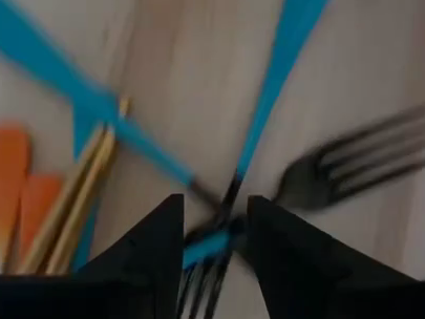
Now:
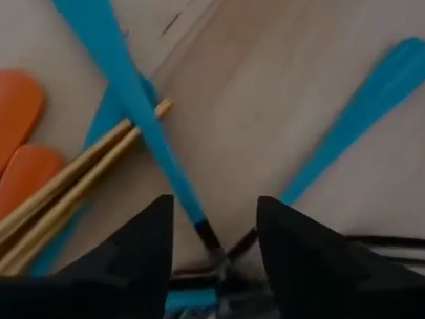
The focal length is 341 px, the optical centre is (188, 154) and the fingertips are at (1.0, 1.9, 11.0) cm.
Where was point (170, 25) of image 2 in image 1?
[106, 38]
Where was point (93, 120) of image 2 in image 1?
[74, 136]
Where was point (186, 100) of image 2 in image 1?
[141, 92]
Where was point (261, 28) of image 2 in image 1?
[178, 13]
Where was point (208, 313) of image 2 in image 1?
[225, 252]
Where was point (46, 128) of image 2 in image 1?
[40, 158]
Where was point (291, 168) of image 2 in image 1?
[245, 114]
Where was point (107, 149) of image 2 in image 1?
[94, 154]
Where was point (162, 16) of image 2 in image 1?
[96, 34]
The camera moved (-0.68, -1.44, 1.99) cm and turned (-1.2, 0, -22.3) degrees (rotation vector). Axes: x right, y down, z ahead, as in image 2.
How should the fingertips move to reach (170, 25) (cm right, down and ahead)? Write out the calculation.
Same point in image 1: (106, 38)
Lens distortion: small
Without the rotation = (106, 38) rotated by (1.2, 0, 22.3) degrees = (157, 7)
Disparity in y = 7 - 25 = -18 px
Pixels from centre = 7 - 154 = -147 px
Depth = (focal length · move down - pixels from centre · move ahead) / disparity = (341 · (-1.44) - (-147) · 1.99) / (-18) = (-491.04 - (-292.53)) / (-18) = -198.51 / (-18) = 11.0 cm
Right of the camera = (x - centre x) · depth / focal length = (170 - 188) · 11.0 / 341 = -0.6 cm
Down from the camera = (y - centre y) · depth / focal length = (25 - 154) · 11.0 / 341 = -4.2 cm
Offset = (right, down, depth) - fingertips = (-0.6, -4.2, 11.0) - (1.0, 1.9, 11.0) = (-1.6, -6.1, 0.0) cm
Between the fingers? no
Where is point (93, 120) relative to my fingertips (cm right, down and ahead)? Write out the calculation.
Same point in image 1: (74, 136)
Lens distortion: small
Without the rotation = (74, 136) rotated by (1.2, 0, 22.3) degrees = (90, 87)
Disparity in y = 87 - 120 = -33 px
Pixels from centre = 87 - 154 = -67 px
Depth = (focal length · move down - pixels from centre · move ahead) / disparity = (341 · (-1.44) - (-67) · 1.99) / (-33) = (-491.04 - (-133.33)) / (-33) = -357.71 / (-33) = 10.8 cm
Right of the camera = (x - centre x) · depth / focal length = (93 - 188) · 10.8 / 341 = -3.0 cm
Down from the camera = (y - centre y) · depth / focal length = (120 - 154) · 10.8 / 341 = -1.1 cm
Offset = (right, down, depth) - fingertips = (-3.0, -1.1, 10.8) - (1.0, 1.9, 11.0) = (-4.0, -3.0, -0.2) cm
Between the fingers? no
